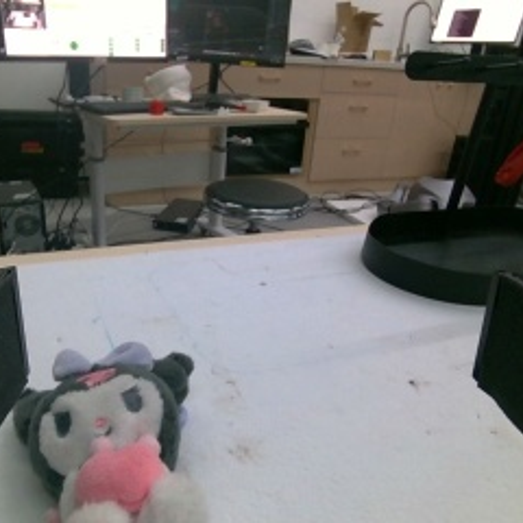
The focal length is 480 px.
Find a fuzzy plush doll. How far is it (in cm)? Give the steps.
Position in the image: (112, 415)
Endpoints: (24, 443), (178, 431)
Apparent size = sqrt((178 - 24)^2 + (443 - 431)^2) = 154 px
Real size: about 6.3 cm
Depth = focal length * real size / apparent size = 480 * 6.3 / 154 = 19.6 cm
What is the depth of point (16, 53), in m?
1.483
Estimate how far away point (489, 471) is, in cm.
23.1
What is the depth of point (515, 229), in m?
0.575
